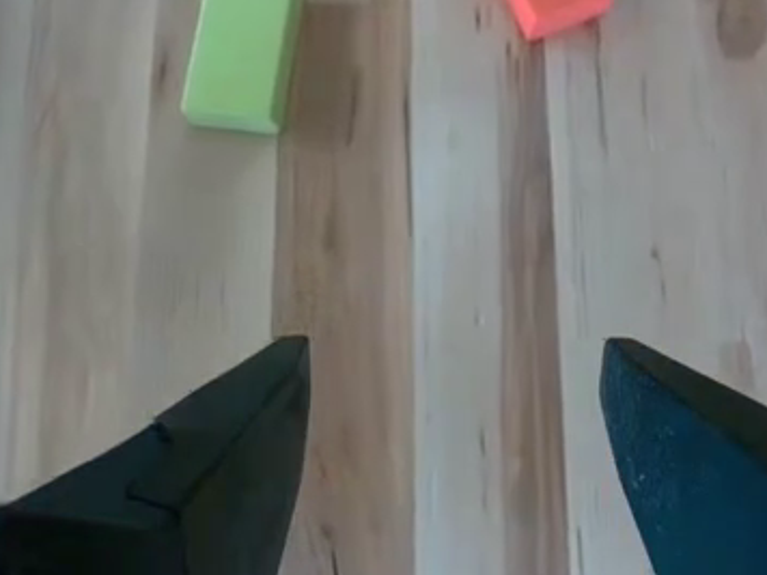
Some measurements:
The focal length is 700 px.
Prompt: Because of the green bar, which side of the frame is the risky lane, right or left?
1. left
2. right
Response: 1

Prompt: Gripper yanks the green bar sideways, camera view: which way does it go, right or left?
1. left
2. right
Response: 2

